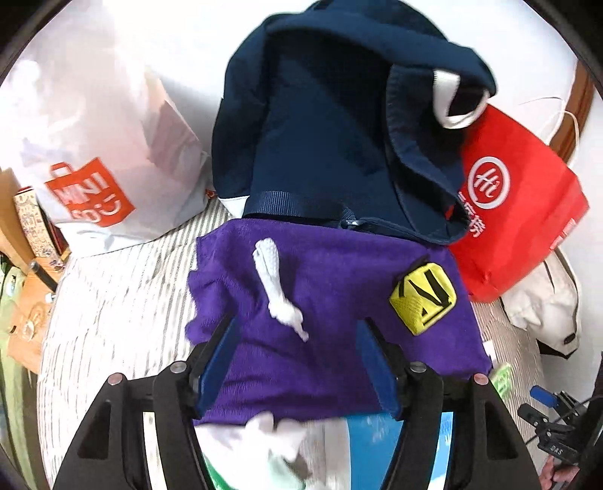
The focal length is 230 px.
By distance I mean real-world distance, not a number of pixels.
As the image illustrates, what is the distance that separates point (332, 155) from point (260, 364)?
27.0 centimetres

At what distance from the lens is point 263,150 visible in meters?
0.276

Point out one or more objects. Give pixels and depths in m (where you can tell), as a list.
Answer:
- yellow pouch (422, 298): 0.269 m
- white cord (279, 294)
- navy bag (332, 128): 0.265 m
- purple cloth (324, 313): 0.248 m
- white plastic bag (102, 151)

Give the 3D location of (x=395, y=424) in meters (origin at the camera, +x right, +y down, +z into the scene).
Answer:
(0.079, 0.131, 0.140)

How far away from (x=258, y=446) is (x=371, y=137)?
35.5cm

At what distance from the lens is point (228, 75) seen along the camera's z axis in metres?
0.199

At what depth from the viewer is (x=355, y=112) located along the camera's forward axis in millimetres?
242

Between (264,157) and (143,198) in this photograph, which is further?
(264,157)

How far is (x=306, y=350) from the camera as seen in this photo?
217 mm

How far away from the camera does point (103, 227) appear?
19.0 cm

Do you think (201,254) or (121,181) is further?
(201,254)

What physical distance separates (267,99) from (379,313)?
30.2cm

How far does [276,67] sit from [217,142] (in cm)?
11.9

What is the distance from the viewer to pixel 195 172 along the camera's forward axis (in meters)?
0.263

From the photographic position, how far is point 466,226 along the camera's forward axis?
0.236 m

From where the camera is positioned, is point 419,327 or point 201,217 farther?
point 201,217

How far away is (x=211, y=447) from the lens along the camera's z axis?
0.150 metres

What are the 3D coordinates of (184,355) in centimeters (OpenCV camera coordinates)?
(-11.3, 9.4, 19.8)
